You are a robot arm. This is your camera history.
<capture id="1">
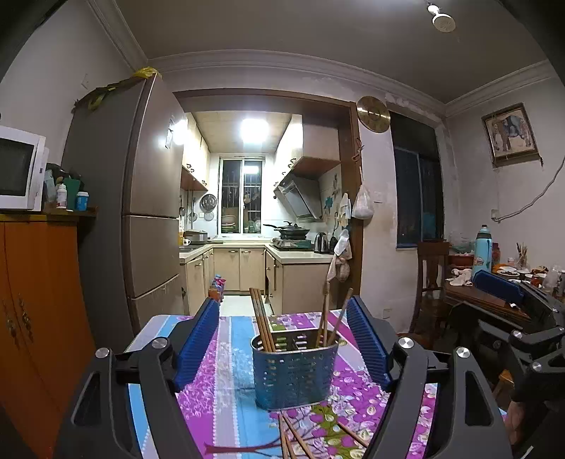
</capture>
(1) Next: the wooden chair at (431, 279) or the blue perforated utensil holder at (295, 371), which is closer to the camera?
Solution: The blue perforated utensil holder
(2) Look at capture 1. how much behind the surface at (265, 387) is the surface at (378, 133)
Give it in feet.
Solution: 4.2 feet
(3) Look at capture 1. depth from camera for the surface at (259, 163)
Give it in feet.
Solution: 12.1 feet
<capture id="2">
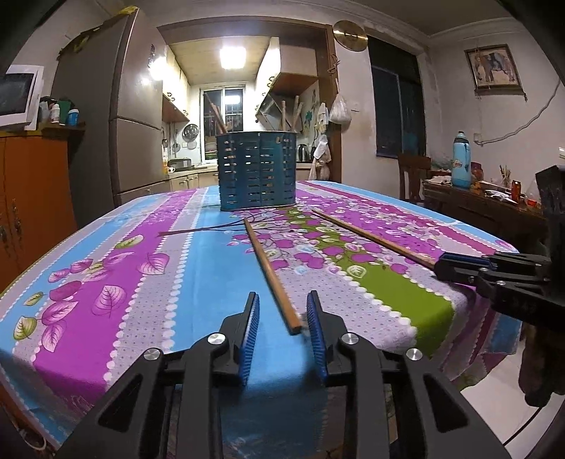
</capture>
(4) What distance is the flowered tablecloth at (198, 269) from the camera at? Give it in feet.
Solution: 0.6 feet
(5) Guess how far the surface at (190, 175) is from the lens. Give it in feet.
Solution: 8.1 feet
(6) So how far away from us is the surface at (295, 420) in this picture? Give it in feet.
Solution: 0.3 feet
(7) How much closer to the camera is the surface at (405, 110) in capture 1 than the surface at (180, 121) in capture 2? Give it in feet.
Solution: 4.1 feet
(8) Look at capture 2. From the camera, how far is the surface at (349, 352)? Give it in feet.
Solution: 0.2 feet
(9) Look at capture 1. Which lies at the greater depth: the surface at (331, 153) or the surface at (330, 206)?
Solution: The surface at (330, 206)
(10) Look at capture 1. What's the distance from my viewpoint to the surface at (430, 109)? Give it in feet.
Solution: 5.5 feet
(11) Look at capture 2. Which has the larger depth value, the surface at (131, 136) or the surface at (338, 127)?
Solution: The surface at (338, 127)
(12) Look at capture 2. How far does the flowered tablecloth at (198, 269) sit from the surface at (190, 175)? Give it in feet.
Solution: 8.7 feet
